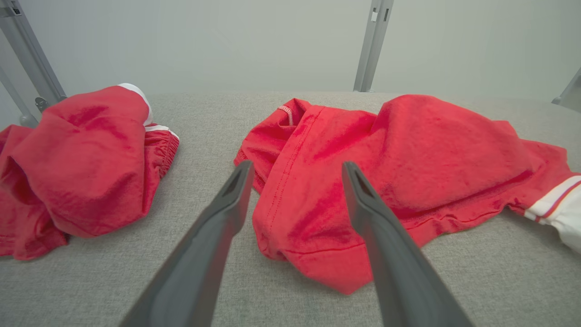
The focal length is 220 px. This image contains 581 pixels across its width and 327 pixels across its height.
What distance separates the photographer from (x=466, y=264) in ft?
0.56

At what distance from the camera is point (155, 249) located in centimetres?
17.2

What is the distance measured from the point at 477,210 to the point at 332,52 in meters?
0.52

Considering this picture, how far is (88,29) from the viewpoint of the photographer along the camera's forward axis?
53.5cm

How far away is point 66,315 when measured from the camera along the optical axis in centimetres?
13.5

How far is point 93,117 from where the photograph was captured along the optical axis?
0.618ft

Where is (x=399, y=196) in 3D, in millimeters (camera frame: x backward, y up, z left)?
(-172, -31, -85)

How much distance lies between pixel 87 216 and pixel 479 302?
0.934 ft

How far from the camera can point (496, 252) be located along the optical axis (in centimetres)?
17.7

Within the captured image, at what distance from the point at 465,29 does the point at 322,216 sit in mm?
699

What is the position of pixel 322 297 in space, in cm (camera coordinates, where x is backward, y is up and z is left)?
(-15.4, -9.8, -2.3)

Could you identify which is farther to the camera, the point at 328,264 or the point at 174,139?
the point at 174,139

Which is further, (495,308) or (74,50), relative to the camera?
(74,50)

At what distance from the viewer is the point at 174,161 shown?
0.25 m

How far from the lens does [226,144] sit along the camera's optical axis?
27.0 cm

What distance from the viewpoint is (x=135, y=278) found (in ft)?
0.51

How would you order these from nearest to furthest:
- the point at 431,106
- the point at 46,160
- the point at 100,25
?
the point at 46,160 → the point at 431,106 → the point at 100,25

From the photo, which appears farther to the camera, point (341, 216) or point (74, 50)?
point (74, 50)

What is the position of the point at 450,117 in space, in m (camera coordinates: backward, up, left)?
(-0.213, 0.039, -0.156)

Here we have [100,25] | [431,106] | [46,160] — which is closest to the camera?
[46,160]

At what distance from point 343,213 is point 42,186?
0.20m

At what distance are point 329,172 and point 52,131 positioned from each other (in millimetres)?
221

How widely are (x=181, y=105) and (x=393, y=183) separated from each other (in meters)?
0.32
